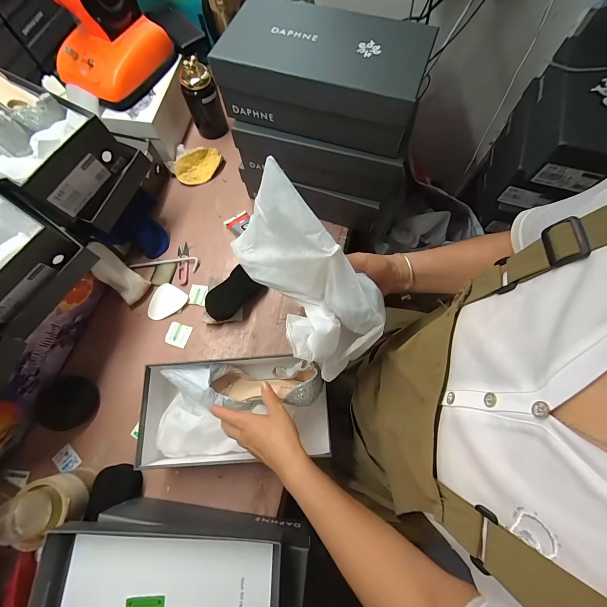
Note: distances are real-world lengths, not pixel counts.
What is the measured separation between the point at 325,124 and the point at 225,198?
13.00 inches

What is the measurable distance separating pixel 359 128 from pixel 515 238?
0.265 m

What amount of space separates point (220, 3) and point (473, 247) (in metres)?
0.696

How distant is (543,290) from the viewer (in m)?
0.234

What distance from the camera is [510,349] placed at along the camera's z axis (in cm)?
23.5

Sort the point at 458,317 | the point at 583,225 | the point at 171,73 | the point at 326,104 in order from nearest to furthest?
the point at 583,225
the point at 458,317
the point at 326,104
the point at 171,73

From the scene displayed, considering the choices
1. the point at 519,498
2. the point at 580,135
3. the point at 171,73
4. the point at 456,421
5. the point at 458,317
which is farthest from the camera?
the point at 171,73

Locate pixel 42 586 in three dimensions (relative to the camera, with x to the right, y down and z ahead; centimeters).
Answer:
(-33.2, 36.0, 36.7)

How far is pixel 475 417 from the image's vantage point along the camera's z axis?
246 mm

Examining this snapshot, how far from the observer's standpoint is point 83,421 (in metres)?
0.535

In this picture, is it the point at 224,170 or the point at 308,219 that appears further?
the point at 224,170

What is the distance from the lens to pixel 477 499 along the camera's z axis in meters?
0.220

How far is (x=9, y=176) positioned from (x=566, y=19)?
1.108m

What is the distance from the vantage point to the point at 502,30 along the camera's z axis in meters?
0.642

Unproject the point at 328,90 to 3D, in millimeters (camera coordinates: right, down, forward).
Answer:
(34, -291, 394)

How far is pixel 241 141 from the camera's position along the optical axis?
51.6cm

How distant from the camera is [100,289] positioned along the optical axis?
0.585 meters

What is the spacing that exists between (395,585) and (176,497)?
383 mm

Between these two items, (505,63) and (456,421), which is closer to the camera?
(456,421)

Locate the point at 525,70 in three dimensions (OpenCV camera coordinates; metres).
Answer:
(0.564, -0.592, 0.733)

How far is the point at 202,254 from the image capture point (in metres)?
0.640

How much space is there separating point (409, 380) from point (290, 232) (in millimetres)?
225
